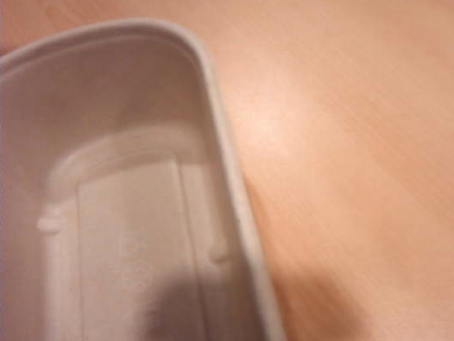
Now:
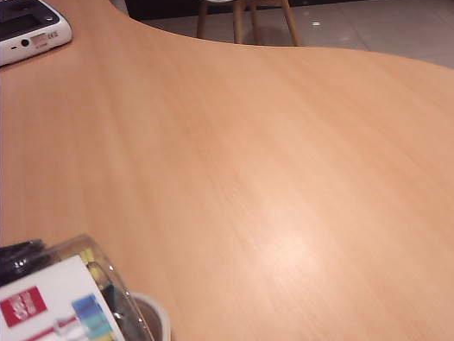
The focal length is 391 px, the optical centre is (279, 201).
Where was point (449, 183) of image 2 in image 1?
out of view
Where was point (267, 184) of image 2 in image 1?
out of view
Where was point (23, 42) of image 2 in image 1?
out of view
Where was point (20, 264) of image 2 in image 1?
moved
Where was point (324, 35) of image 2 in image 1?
out of view
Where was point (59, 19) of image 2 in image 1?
out of view
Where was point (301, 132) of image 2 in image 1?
out of view
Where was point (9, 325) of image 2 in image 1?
moved
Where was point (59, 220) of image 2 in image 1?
out of view
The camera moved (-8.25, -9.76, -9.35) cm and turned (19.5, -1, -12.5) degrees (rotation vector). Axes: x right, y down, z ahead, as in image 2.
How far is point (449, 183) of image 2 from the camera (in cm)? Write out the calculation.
Match in image 1: out of view, so can't triangulate
Depth by eye ~ 43.0 cm
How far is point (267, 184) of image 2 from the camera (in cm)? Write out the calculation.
Match in image 1: out of view, so can't triangulate
Depth by eye ~ 43.8 cm
